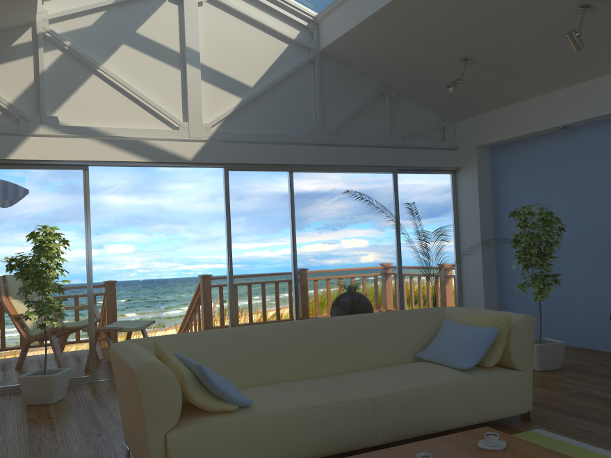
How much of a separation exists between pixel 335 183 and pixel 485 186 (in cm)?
182

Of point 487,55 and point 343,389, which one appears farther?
point 487,55

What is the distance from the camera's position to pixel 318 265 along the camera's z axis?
21.7 feet

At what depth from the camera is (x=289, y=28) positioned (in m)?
6.63

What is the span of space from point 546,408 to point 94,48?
192 inches

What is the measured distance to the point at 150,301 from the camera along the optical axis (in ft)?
40.4

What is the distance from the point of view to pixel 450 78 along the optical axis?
6409 mm

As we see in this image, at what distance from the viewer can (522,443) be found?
2727 mm

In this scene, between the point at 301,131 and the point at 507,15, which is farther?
the point at 301,131

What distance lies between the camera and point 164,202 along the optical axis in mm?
12498

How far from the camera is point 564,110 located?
593cm

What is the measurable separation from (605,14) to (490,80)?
5.16ft

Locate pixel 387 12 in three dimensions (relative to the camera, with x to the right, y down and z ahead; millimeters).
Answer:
(746, -1966, 5591)

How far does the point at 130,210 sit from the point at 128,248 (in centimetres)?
76

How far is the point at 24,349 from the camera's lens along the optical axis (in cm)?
545

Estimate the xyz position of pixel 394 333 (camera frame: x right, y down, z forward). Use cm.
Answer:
(59, 70, 408)

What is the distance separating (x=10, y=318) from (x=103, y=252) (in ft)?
22.2

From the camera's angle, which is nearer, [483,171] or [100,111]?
[100,111]

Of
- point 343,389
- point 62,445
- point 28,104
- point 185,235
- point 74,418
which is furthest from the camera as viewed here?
point 185,235

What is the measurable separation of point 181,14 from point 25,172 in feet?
7.00

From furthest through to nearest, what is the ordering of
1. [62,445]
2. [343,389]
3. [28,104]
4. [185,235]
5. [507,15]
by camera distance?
1. [185,235]
2. [28,104]
3. [507,15]
4. [62,445]
5. [343,389]

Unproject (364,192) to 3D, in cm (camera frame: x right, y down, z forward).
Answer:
(66, -41, 689)

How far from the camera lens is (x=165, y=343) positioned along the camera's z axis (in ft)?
11.6
